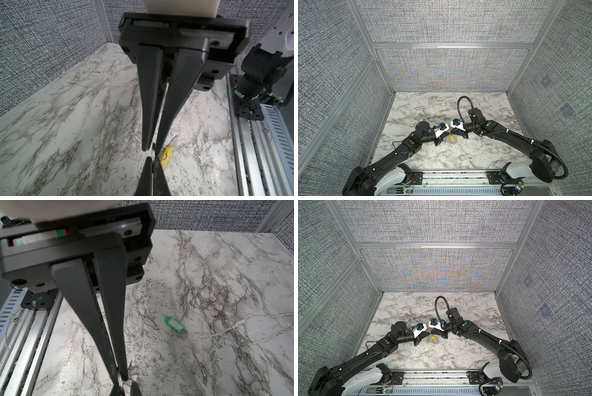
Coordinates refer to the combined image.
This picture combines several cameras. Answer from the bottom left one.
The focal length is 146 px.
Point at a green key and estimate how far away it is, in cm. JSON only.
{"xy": [174, 324], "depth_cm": 32.8}
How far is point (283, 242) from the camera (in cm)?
54.0
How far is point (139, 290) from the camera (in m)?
0.387
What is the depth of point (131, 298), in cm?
37.1
